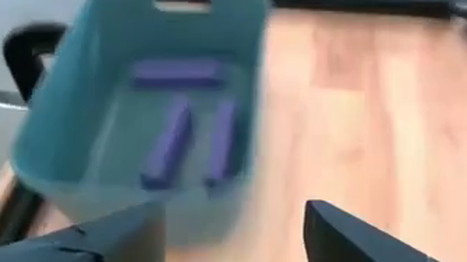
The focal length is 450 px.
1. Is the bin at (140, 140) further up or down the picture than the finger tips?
The bin at (140, 140) is further up in the picture.
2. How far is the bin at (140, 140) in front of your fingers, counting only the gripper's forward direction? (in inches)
9.4 inches in the pointing direction.
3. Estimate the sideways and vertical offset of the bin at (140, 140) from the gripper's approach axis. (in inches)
You'd move 2.1 inches to the left and 2.4 inches down.
